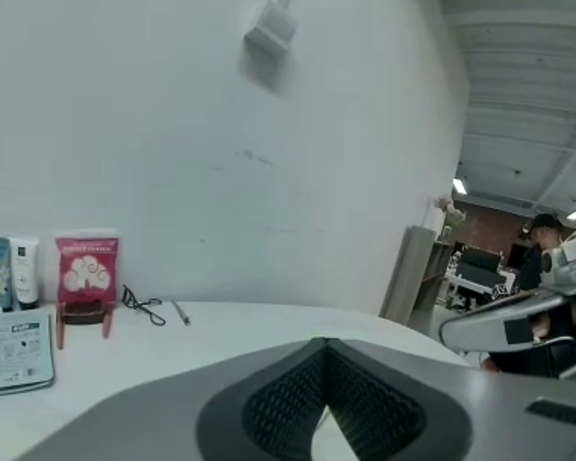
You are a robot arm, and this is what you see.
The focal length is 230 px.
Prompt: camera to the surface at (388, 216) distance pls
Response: 95.6 cm

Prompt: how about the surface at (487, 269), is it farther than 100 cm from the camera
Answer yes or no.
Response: Yes

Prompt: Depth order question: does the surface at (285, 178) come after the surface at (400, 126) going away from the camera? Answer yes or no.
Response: No

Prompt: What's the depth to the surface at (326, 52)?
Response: 50.4 cm

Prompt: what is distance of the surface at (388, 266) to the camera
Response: 110.6 cm

